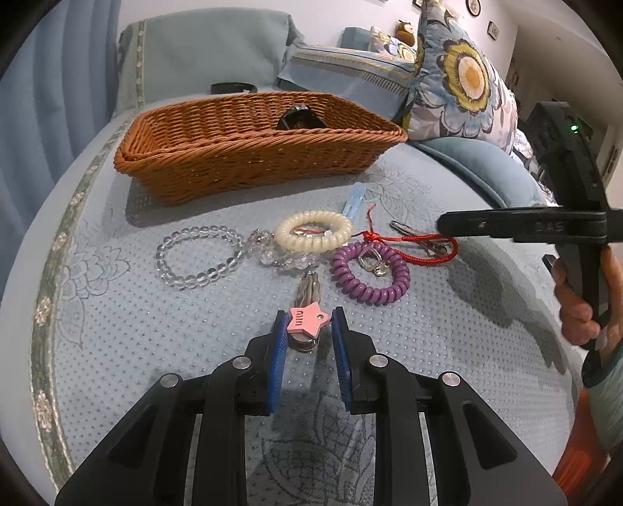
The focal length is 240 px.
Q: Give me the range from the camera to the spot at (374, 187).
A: The camera is 251 mm from the spot at (374, 187).
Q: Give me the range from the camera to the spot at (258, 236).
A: The camera is 174 mm from the spot at (258, 236).
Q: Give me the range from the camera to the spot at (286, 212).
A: The camera is 198 mm from the spot at (286, 212).
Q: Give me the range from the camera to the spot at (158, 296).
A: The camera is 128 mm from the spot at (158, 296).
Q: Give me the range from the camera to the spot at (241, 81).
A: The camera is 808 mm from the spot at (241, 81).
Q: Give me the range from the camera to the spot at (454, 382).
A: The camera is 61 mm from the spot at (454, 382).
